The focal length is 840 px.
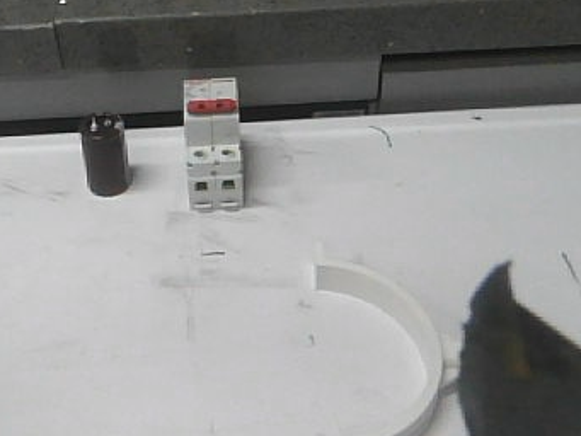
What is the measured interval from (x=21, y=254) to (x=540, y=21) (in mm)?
375

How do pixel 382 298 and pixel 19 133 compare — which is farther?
pixel 19 133

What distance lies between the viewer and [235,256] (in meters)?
0.522

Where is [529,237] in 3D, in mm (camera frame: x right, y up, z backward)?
(144, -11, -539)

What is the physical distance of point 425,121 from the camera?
2.048 ft

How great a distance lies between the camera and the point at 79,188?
0.566 metres

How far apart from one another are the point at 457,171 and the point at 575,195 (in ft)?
0.240

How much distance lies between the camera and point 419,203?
560 millimetres

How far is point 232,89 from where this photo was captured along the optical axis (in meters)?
0.528

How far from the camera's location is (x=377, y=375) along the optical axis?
0.462 m

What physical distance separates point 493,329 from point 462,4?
491 mm

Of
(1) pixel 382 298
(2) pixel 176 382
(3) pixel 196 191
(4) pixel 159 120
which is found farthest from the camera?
(4) pixel 159 120

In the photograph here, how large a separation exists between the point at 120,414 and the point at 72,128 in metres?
0.253

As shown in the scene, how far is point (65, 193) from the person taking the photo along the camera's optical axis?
563 mm

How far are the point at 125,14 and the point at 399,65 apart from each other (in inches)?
7.89

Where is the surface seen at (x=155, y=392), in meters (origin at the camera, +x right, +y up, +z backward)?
(-0.071, -0.092, -0.450)

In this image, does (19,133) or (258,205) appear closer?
(258,205)

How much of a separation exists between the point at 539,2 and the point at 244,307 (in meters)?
0.281

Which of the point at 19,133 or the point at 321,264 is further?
the point at 19,133

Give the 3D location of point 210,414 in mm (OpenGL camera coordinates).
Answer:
(-42, -100, -441)

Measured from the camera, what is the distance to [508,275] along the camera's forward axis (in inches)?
20.29

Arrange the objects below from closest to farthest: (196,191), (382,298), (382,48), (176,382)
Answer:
1. (176,382)
2. (382,298)
3. (196,191)
4. (382,48)

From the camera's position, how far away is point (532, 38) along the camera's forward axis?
58.6cm
